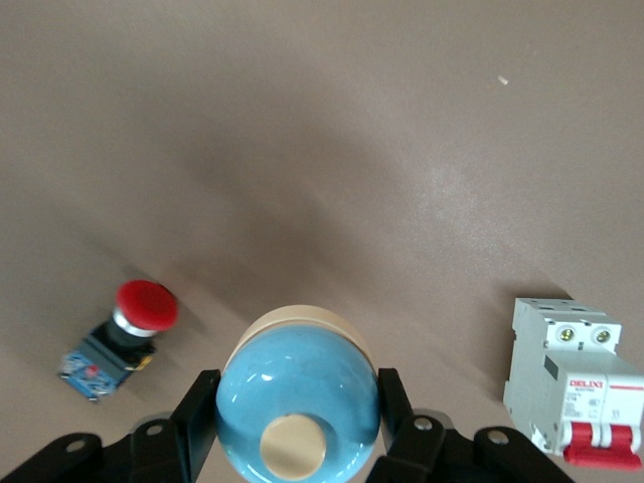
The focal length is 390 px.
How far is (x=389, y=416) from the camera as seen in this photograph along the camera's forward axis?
0.402ft

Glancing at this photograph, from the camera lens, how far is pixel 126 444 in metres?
0.113

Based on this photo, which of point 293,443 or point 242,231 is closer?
point 293,443

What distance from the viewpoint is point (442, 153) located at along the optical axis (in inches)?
8.80

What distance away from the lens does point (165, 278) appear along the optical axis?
0.252m

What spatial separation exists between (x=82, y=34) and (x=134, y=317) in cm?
16.8

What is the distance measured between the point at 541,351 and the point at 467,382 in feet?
0.209

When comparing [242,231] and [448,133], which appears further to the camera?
[242,231]

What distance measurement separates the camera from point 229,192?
0.238 m

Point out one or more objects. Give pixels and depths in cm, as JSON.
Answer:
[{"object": "white circuit breaker", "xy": [570, 386], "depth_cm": 17.8}, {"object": "blue bell", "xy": [298, 403], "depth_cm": 12.0}]

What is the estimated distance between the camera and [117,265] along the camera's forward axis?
253mm

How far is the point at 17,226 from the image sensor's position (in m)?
0.253

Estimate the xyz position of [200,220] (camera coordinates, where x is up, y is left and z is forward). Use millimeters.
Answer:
(14, 77, 243)

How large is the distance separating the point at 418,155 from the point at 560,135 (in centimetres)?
8.0

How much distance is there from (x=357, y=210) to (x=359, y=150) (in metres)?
0.035

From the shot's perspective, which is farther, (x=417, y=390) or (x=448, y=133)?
(x=417, y=390)

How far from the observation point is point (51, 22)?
22.6 cm

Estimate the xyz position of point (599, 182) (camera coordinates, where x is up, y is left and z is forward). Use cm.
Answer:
(3.5, -15.7, 22.0)
